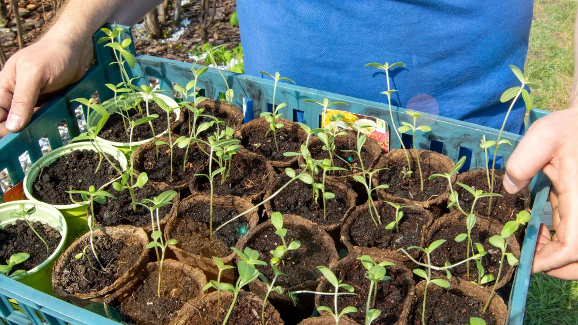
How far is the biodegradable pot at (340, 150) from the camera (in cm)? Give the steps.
Edge pixels: (310, 154), (382, 152)
Real span ≈ 7.9 cm
Apparent span = √((382 - 310)² + (154 - 152)²) = 72 px
Focal length ≈ 740 px
Depth = focal length · real span / apparent span = 740 · 7.9 / 72 = 81.2 cm
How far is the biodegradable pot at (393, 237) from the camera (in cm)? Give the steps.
Edge pixels: (341, 226), (424, 245)
Real span ≈ 8.2 cm
Apparent span = √((424 - 341)² + (245 - 226)²) = 85 px
Depth = focal length · real span / apparent span = 740 · 8.2 / 85 = 71.4 cm
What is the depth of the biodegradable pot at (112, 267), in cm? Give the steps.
Edge pixels: (57, 296), (141, 228)
Real span ≈ 9.9 cm
Apparent span = √((141 - 57)² + (296 - 228)²) = 108 px
Depth = focal length · real span / apparent span = 740 · 9.9 / 108 = 67.8 cm
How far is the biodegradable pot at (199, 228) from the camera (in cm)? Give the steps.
Edge pixels: (235, 196), (194, 267)
Real span ≈ 7.9 cm
Apparent span = √((235 - 194)² + (267 - 196)²) = 82 px
Depth = focal length · real span / apparent span = 740 · 7.9 / 82 = 71.3 cm
